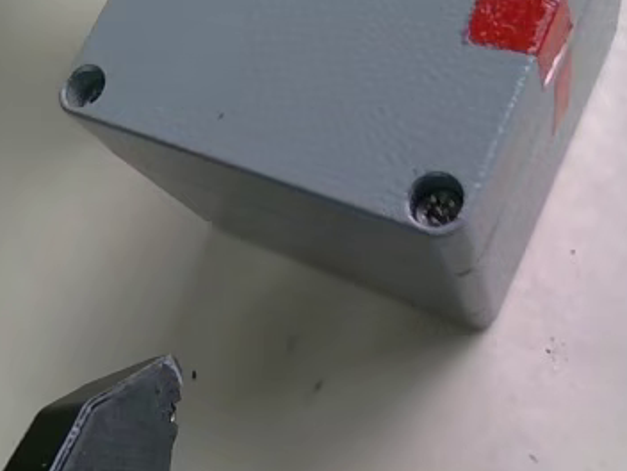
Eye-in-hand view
(1) Is the spot at column 476, row 452 more in the foreground than the spot at column 293, row 197?
Solution: no
(2) whether the spot at column 341, row 4 is farther from the viewer than the spot at column 613, row 75
Solution: no
(3) Tell me if the spot at column 248, row 256 is nearer to the camera than 9 centimetres.
Solution: no
(4) From this vantage point, how far off is the spot at column 453, row 238? Roughly is fine. Reply in plain English.
Solution: The spot at column 453, row 238 sits about 9 centimetres away.
(5) camera to the spot at column 421, row 250 distance pls
Roughly is fine. Reply in plain English.
Solution: I'd say 10 centimetres.
